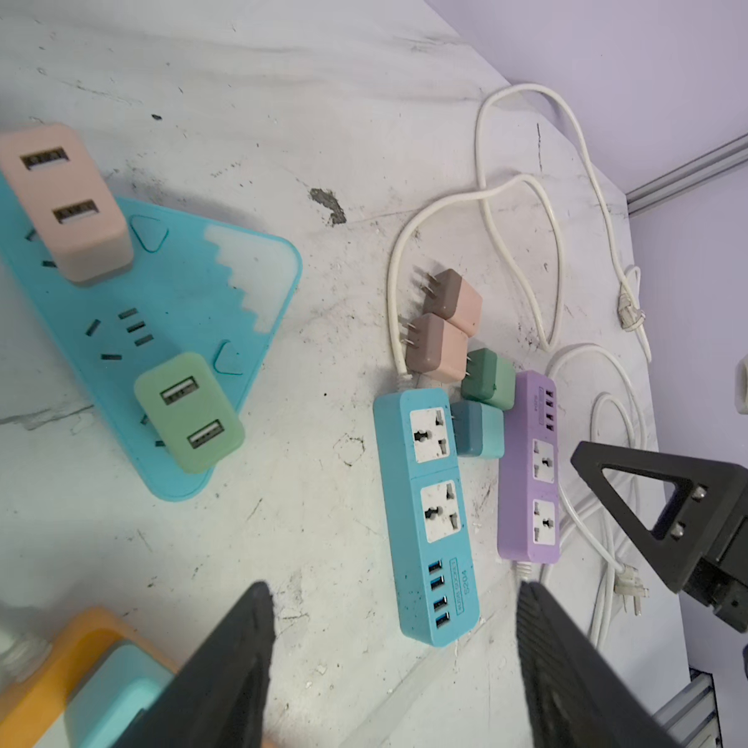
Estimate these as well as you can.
Question: Is the claim 'the blue triangular socket is not on the right side of the photo' correct?
Answer: yes

Question: Turn the picture a quarter turn clockwise: would the green plug at [190, 412] be below or above the pink plug at [64, 201]?
Answer: below

Question: In a horizontally flipped copy of this photo, which side of the pink plug at [64, 201] would the green plug at [190, 412] be on: right or left?
Answer: left

Question: If the photo were flipped horizontally, which side would the blue triangular socket be on, right or left?
Answer: right

